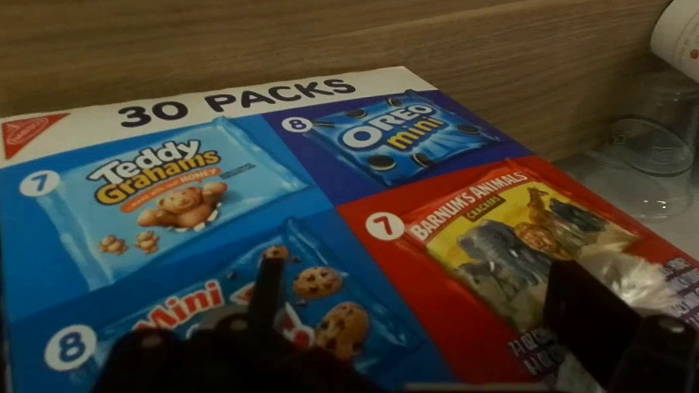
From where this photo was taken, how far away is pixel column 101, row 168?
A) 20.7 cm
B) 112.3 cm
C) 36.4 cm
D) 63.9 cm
A
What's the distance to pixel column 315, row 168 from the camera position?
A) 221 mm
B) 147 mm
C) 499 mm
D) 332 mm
A
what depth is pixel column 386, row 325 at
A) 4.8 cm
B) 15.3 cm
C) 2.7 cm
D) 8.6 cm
B
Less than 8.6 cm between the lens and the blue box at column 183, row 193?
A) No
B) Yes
A
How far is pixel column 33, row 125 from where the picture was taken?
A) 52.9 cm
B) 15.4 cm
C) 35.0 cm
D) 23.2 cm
D
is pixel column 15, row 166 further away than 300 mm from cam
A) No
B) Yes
A
